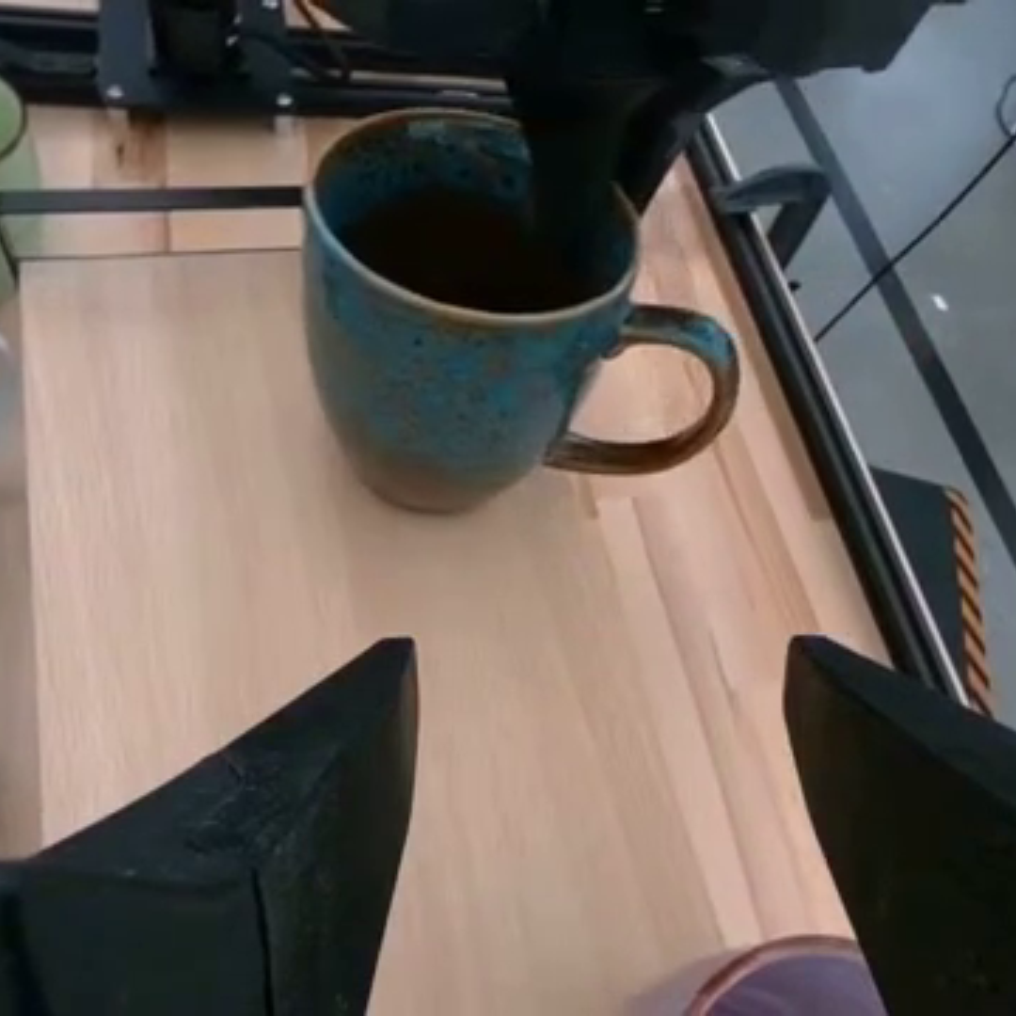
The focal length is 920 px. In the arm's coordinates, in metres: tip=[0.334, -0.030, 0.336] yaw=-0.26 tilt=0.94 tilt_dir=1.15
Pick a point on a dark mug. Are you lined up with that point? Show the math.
Dark mug: at (467, 325)
Where the gripper would land, going straight down: (421, 929)
Error right in the picture ~ -0.011 m (measured parallel to the ground, though from here the point appears right of the landing spot)
Error up in the picture ~ 0.127 m
Picture right, in the arm's axes = (cos(yaw), sin(yaw)) = (cos(-0.26), sin(-0.26)) = (0.966, -0.257)
Picture up, in the arm's axes = (-sin(yaw), cos(yaw)) = (0.257, 0.966)
Move = error right * picture right + error up * picture up = -0.011 * (0.966, -0.257) + 0.127 * (0.257, 0.966) = (0.022, 0.126) m
Goal = tip + move = (0.334, -0.030) + (0.022, 0.126) = (0.356, 0.096) m
Distance to move = sqrt(0.022**2 + 0.126**2) = 0.128 m
Lined up (within 0.02 m)? 0.128 >= 0.02, so no
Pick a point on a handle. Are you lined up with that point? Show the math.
Handle: at (661, 325)
Where the gripper would land, going straight down: (421, 929)
Error right in the picture ~ 0.049 m
Error up in the picture ~ 0.152 m
Picture right, in the arm's axes = (cos(yaw), sin(yaw)) = (cos(-0.26), sin(-0.26)) = (0.966, -0.257)
Picture up, in the arm's axes = (-sin(yaw), cos(yaw)) = (0.257, 0.966)
Move = error right * picture right + error up * picture up = 0.049 * (0.966, -0.257) + 0.152 * (0.257, 0.966) = (0.086, 0.134) m
Goal = tip + move = (0.334, -0.030) + (0.086, 0.134) = (0.420, 0.104) m
Distance to move = sqrt(0.086**2 + 0.134**2) = 0.159 m
Lined up (within 0.02 m)? 0.159 >= 0.02, so no
